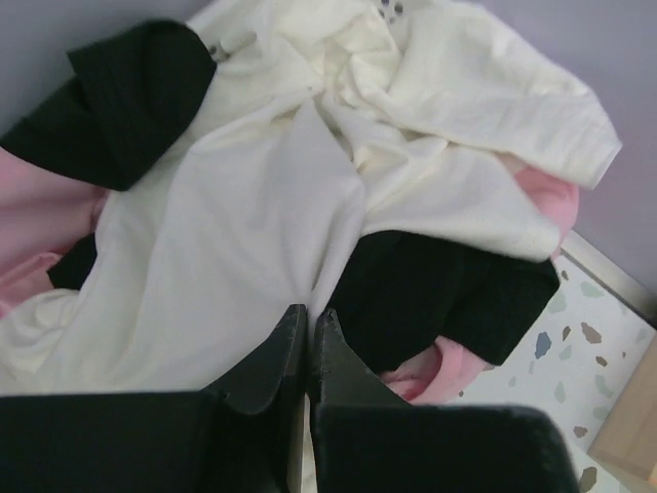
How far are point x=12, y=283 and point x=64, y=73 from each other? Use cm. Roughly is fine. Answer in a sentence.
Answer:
The actual distance between point x=12, y=283 and point x=64, y=73 is close to 12 cm.
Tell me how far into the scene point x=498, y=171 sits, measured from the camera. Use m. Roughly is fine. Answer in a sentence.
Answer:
The camera is separated from point x=498, y=171 by 0.23 m.
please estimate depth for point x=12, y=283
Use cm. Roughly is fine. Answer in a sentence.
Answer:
From where the picture was taken, point x=12, y=283 is about 21 cm away.
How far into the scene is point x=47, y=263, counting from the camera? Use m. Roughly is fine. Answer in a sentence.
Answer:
The distance from the camera to point x=47, y=263 is 0.23 m.
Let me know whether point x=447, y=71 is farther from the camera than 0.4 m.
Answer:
no
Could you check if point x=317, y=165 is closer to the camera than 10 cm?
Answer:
no
